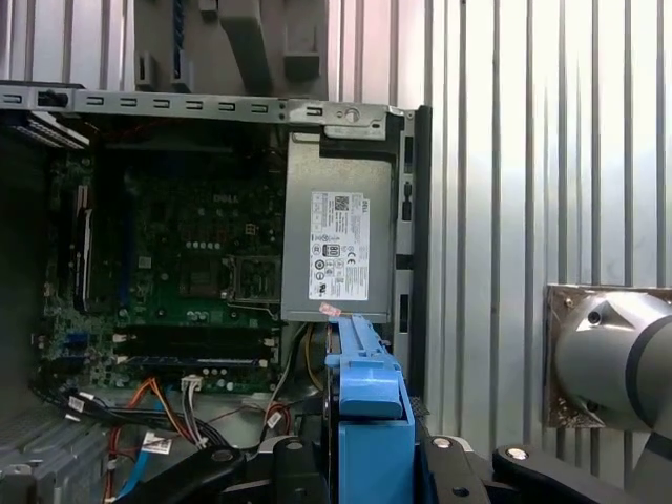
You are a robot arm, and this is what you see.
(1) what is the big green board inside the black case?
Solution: it's a computer motherboard.
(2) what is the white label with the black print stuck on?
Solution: the metal power supply
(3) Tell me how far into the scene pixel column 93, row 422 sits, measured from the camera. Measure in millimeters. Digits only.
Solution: 372
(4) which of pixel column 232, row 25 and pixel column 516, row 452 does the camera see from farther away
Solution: pixel column 232, row 25
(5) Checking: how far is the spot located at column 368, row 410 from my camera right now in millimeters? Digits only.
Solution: 116
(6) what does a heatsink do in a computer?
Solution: draws heat away from chips
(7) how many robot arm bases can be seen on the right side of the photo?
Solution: just one
